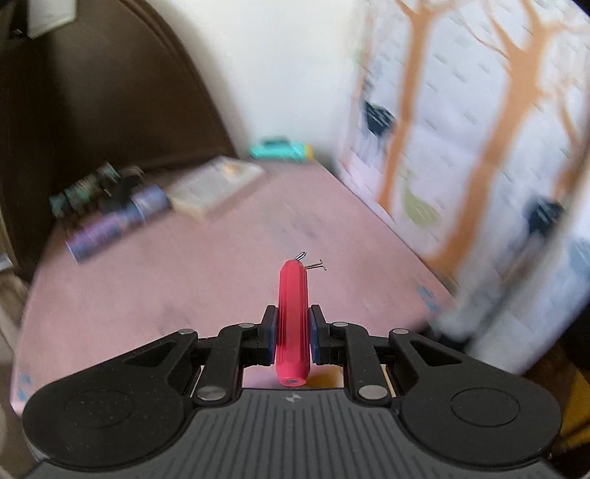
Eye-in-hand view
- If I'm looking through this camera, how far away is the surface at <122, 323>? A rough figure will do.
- 21cm
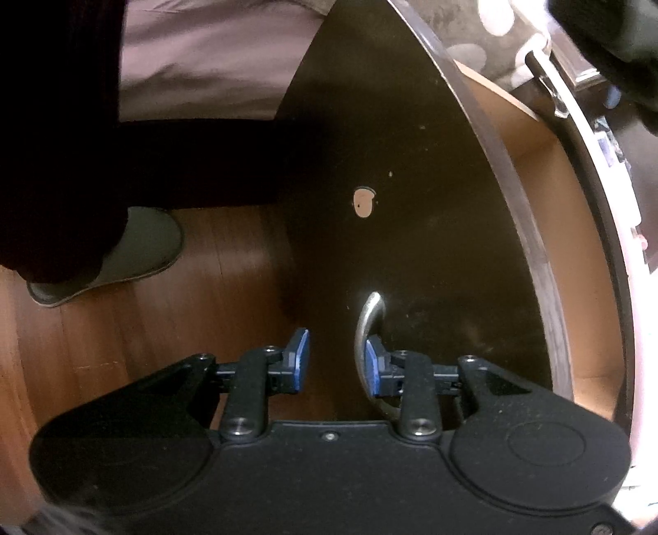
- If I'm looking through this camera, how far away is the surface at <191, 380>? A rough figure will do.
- 7cm
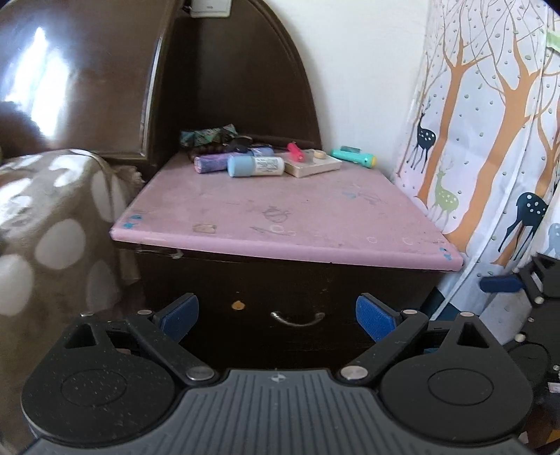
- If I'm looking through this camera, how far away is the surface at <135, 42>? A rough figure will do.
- 31cm
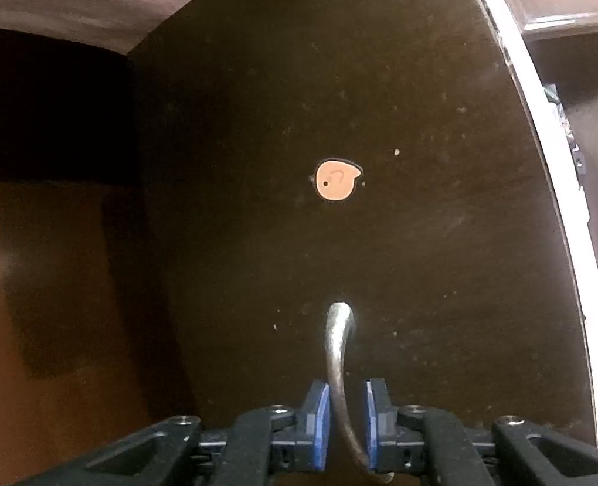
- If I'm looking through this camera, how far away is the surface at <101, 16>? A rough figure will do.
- 24cm
